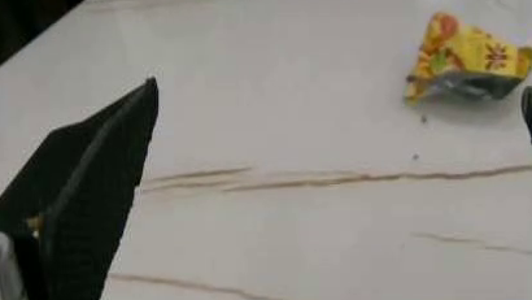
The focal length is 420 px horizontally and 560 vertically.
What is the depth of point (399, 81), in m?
0.411
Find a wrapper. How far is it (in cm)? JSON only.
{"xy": [467, 60], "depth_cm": 36.4}
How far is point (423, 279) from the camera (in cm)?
27.0
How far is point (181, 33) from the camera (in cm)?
60.3
